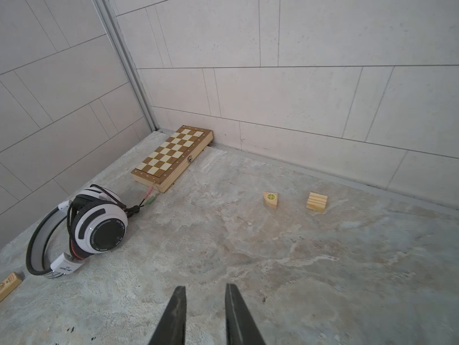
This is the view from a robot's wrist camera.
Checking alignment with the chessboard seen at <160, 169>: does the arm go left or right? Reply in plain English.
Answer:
In this image, the chessboard seen at <160, 169> sits on the gripper's left.
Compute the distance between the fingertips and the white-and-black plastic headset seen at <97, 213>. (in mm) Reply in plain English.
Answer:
Straight-line range from the fingertips to the white-and-black plastic headset seen at <97, 213>: 339 mm.
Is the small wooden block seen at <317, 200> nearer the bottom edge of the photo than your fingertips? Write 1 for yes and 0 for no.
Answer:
0.
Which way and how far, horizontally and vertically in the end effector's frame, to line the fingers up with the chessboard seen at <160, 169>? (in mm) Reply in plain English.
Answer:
To center the chessboard seen at <160, 169> on the tool axis, the gripper moves 114 mm to the left and 110 mm down.
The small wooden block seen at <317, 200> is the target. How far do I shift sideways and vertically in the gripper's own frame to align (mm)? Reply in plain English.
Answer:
The alignment correction needed for the small wooden block seen at <317, 200> in the gripper's own frame is 217 mm to the right and 102 mm down.
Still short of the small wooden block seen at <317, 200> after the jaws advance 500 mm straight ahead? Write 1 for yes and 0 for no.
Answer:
0
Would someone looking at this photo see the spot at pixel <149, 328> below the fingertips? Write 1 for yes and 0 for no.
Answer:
1.
